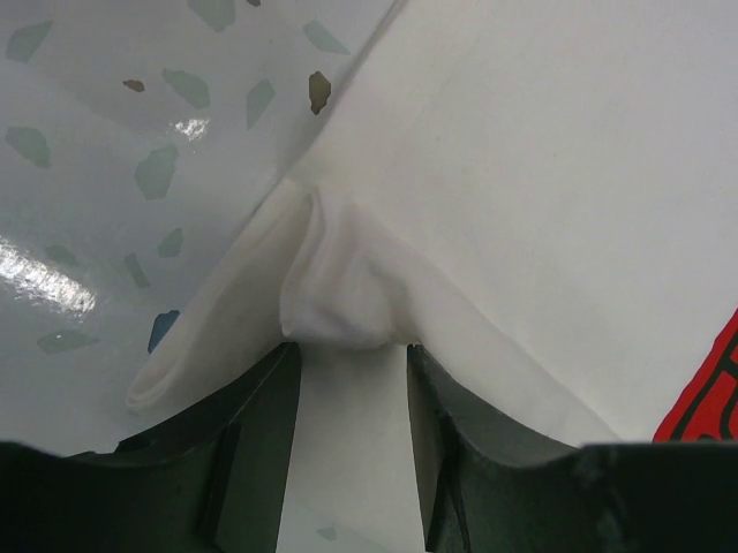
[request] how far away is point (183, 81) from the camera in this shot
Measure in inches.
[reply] 5.0
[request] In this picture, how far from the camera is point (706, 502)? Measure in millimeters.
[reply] 31
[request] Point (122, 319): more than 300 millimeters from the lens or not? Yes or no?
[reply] no
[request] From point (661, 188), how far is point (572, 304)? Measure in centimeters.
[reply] 6.6
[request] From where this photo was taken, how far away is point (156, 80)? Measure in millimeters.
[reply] 125
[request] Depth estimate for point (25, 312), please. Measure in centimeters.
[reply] 12.4
